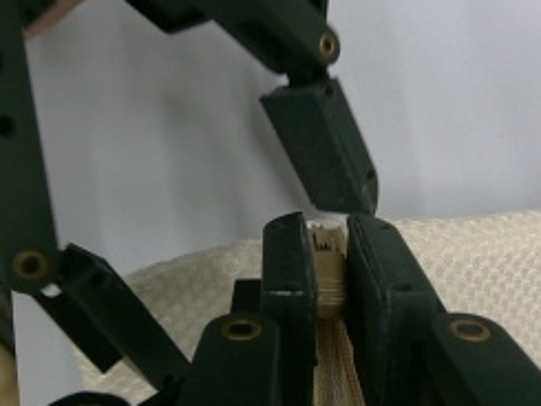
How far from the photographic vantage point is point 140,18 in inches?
7.47

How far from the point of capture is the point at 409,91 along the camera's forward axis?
17.7 cm

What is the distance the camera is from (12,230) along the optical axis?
89 mm

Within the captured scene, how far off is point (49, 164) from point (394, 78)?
0.426 feet

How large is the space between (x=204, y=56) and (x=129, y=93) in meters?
0.031

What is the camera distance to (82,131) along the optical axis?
179 mm

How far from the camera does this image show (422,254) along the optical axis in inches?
6.18

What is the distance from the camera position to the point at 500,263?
0.157 meters

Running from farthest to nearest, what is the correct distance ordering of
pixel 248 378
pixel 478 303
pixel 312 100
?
1. pixel 478 303
2. pixel 312 100
3. pixel 248 378

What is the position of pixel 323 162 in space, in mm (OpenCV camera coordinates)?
(15, -11, 136)

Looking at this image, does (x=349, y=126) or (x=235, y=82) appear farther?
(x=235, y=82)

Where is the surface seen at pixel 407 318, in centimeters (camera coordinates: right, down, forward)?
(2.0, 1.7, 6.9)

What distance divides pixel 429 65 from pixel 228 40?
0.076 meters

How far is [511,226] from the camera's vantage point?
158mm

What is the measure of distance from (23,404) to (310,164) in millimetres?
121

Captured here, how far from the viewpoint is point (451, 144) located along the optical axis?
0.171m

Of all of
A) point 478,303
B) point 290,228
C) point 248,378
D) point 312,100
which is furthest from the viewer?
point 478,303

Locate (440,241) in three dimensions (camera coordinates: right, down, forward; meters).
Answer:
(0.057, 0.013, 0.158)

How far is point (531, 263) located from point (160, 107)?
141mm

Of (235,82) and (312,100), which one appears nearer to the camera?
(312,100)

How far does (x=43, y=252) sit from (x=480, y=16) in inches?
6.86

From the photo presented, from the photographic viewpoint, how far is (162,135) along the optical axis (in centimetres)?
17.7

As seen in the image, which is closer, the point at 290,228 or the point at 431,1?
the point at 290,228
